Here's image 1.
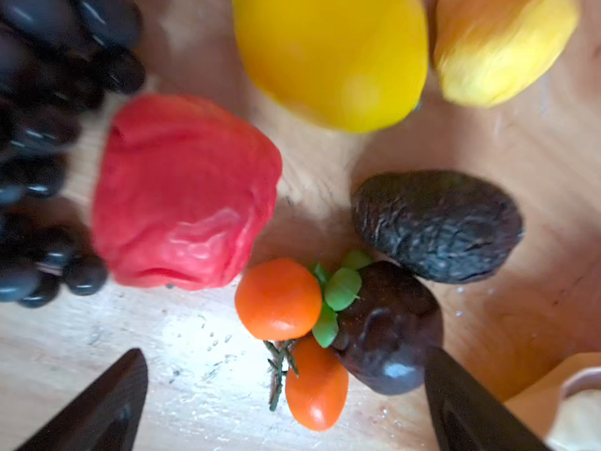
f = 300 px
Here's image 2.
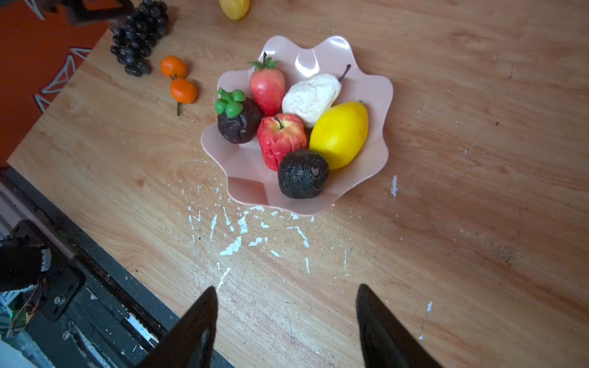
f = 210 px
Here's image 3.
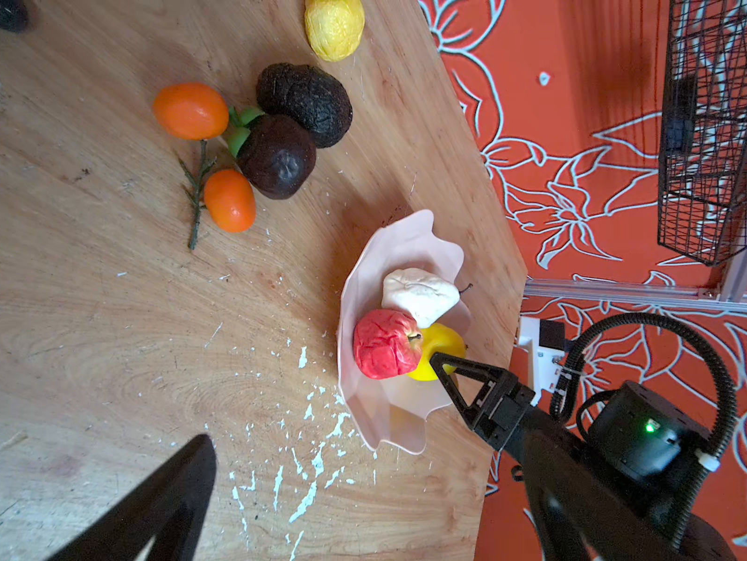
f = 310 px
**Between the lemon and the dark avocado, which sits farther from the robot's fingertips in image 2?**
the lemon

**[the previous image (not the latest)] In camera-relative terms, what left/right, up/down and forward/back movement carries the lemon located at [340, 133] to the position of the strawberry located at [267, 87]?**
left: 8.8 centimeters; up: 6.6 centimeters; forward: 3.8 centimeters

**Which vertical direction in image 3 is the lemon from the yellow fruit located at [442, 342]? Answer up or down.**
up

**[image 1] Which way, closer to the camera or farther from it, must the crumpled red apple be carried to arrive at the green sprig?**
farther

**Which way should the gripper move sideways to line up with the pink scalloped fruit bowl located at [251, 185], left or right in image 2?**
left

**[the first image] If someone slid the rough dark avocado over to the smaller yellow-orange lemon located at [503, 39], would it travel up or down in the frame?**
up

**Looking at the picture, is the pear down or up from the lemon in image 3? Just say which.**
down

